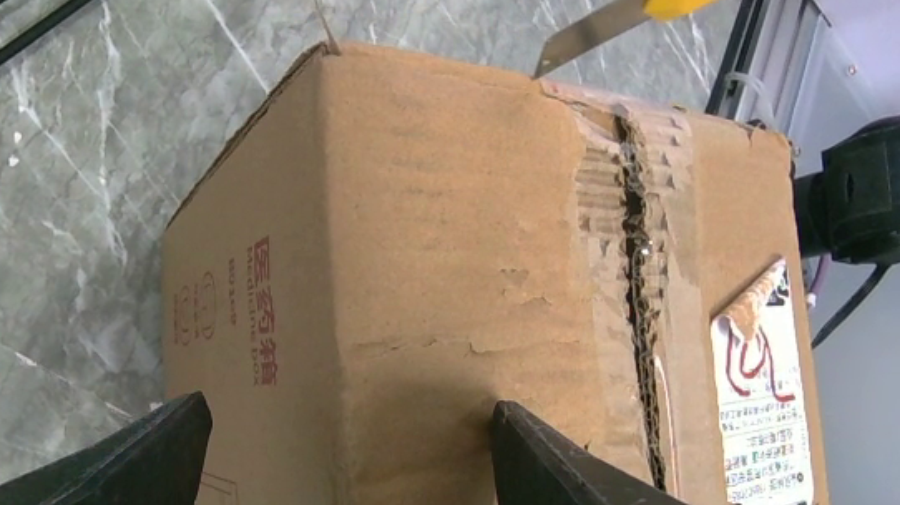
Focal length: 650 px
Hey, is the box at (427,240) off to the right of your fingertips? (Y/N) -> Y
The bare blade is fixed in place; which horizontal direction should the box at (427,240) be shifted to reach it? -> Right
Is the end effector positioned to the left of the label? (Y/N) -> Y
